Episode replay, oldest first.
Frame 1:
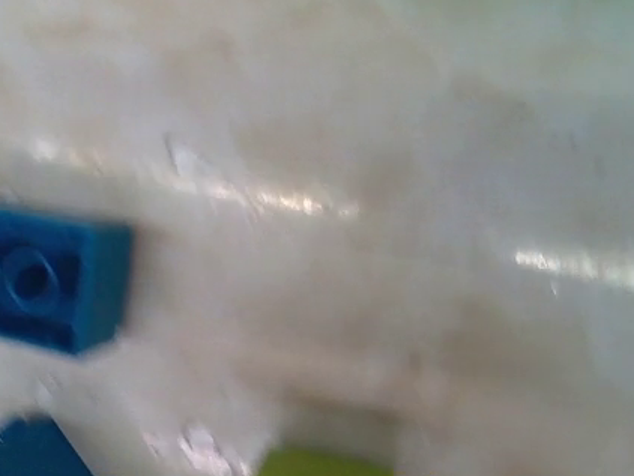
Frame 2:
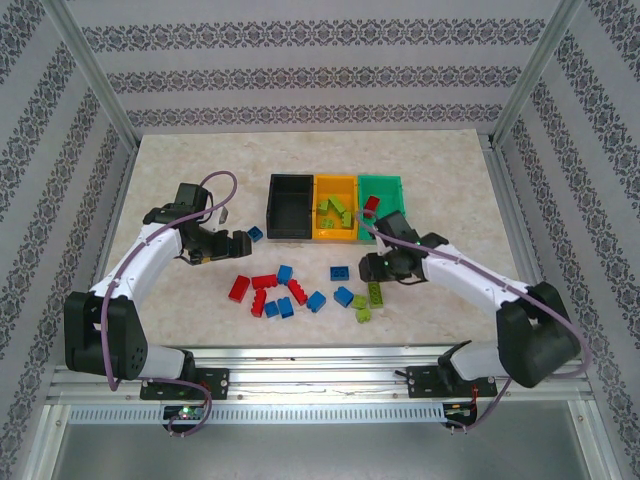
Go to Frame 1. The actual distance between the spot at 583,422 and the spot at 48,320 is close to 12.6 centimetres.
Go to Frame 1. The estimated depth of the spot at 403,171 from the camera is 14.0 centimetres.
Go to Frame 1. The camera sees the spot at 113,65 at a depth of 15.0 centimetres.
